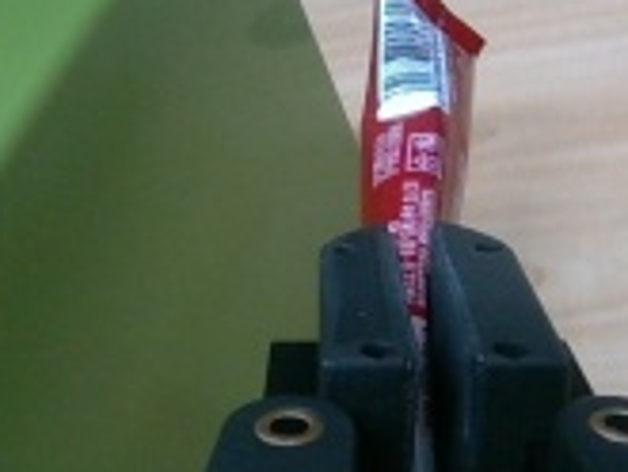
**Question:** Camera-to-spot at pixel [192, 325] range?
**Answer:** roughly 13.4 centimeters

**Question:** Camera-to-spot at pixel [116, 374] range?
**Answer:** roughly 11.5 centimeters

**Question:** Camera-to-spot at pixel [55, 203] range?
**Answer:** roughly 10.7 centimeters

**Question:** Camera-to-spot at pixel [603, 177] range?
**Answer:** roughly 24.1 centimeters

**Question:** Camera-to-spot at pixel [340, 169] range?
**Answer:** roughly 20.8 centimeters

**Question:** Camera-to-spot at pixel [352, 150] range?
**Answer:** roughly 21.6 centimeters

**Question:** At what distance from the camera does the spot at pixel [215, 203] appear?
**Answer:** roughly 14.6 centimeters

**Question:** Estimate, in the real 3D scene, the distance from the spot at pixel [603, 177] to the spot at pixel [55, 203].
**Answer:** roughly 17.9 centimeters

